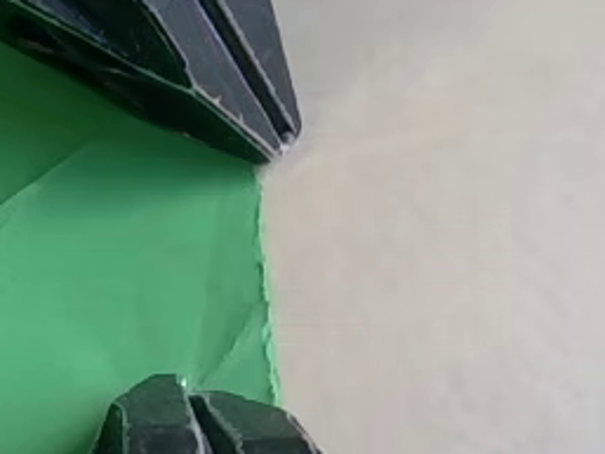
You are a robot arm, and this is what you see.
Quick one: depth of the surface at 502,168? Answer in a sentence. The camera is separated from the surface at 502,168 by 13.3 cm.
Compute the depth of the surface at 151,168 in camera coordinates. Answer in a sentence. Relative to the camera, the surface at 151,168 sits at a depth of 12.3 cm.
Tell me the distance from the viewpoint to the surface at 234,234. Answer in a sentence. The estimated depth of the surface at 234,234 from the camera is 11.9 cm.
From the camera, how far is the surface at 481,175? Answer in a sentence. The z-distance from the camera to the surface at 481,175 is 13.2 cm.
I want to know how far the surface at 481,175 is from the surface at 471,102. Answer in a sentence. The real-world distance between the surface at 481,175 and the surface at 471,102 is approximately 1.3 cm.
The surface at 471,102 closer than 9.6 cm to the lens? nope
